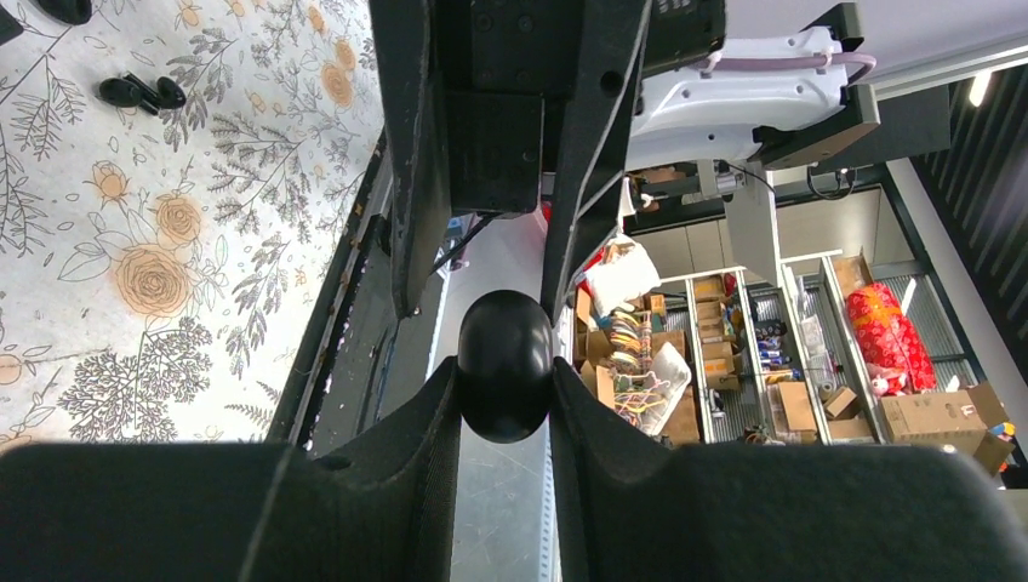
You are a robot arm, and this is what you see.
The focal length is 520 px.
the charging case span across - 2.2 centimeters
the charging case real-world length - 3.8 centimeters
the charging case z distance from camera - 12.1 centimeters
